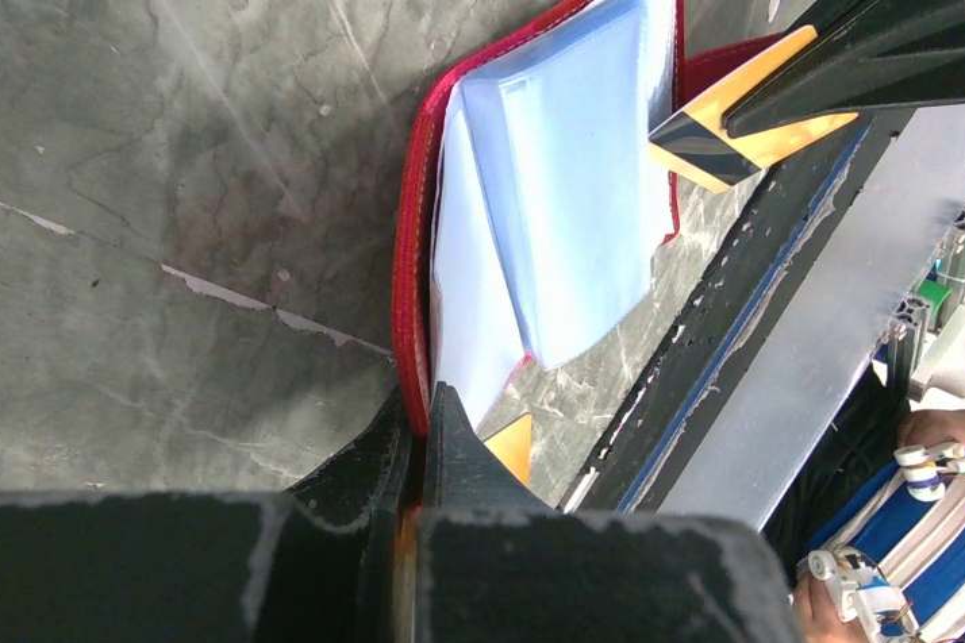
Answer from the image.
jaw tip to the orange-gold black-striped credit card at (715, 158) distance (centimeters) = 12.9
